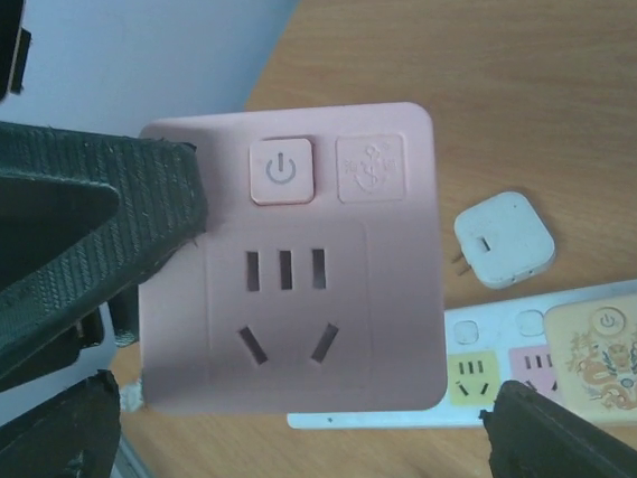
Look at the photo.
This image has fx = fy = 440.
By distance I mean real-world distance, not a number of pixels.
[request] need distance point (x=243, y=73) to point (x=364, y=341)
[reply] Roughly 64.6 cm.
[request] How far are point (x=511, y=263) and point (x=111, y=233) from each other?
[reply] Roughly 29.3 cm.
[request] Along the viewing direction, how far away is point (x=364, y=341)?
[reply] Roughly 8.2 cm.
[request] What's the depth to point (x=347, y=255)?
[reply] Roughly 8.4 cm.
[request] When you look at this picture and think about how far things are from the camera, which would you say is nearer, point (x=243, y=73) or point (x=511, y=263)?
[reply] Point (x=511, y=263).
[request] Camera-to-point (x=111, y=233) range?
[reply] Roughly 8.2 cm.
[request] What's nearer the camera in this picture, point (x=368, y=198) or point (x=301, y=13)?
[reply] Point (x=368, y=198).
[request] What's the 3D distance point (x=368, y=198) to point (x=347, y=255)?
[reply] Roughly 1.2 cm.
